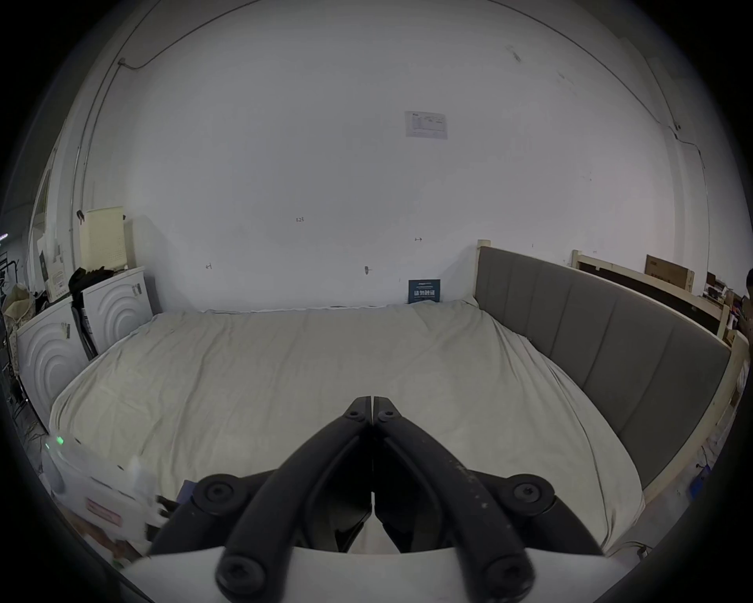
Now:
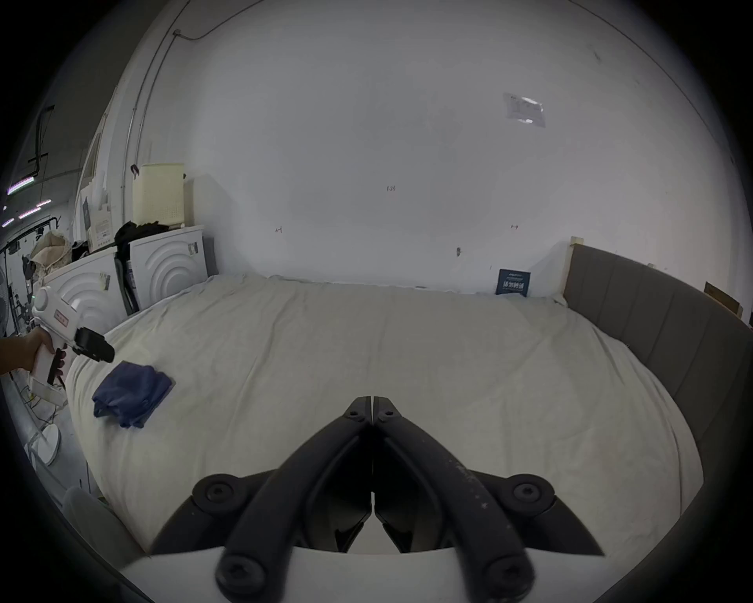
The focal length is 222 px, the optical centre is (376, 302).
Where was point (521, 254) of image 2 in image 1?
[428, 263]
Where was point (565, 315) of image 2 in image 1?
[470, 316]
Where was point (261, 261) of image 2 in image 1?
[197, 296]
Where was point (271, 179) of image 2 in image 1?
[198, 219]
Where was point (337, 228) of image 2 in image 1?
[257, 260]
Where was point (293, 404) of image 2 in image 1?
[214, 418]
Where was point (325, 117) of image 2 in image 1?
[240, 156]
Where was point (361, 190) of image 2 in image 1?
[274, 224]
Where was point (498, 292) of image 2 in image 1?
[410, 301]
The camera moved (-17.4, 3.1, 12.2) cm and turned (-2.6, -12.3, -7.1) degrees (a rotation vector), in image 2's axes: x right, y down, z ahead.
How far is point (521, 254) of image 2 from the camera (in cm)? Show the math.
Match in image 1: (428, 263)
Lens distortion: too large to triangulate
Depth by eye ~ 93.0 cm
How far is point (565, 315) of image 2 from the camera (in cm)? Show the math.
Match in image 1: (470, 316)
Lens distortion: too large to triangulate
Depth by eye ~ 67.8 cm
